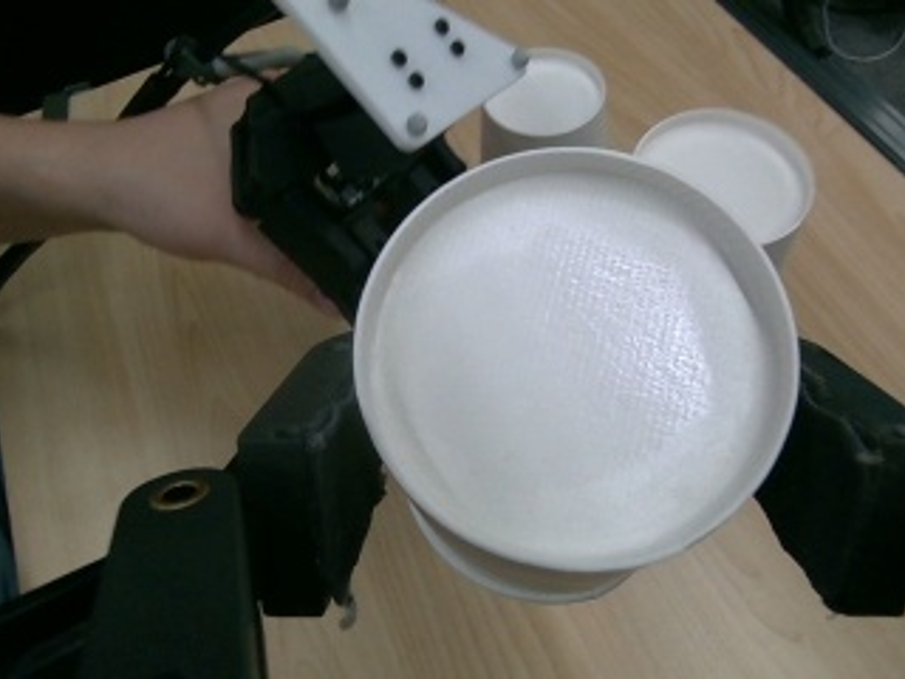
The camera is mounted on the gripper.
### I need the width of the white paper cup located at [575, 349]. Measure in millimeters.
56 mm

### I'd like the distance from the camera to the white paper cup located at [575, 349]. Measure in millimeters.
82 mm

